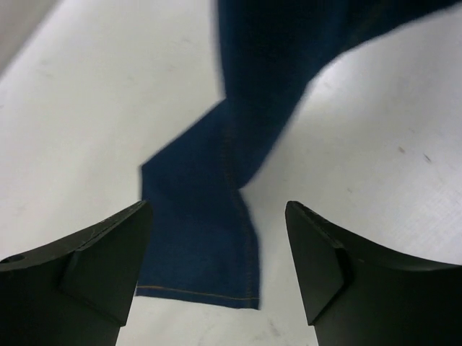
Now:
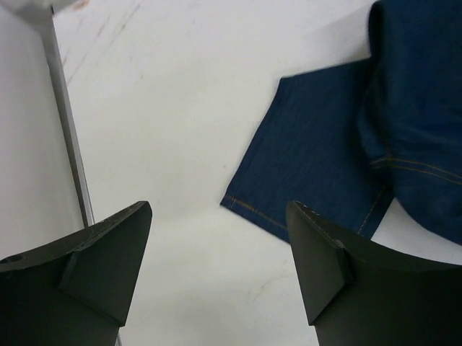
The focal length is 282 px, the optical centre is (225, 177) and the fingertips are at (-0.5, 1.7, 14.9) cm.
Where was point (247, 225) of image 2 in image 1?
[156, 301]
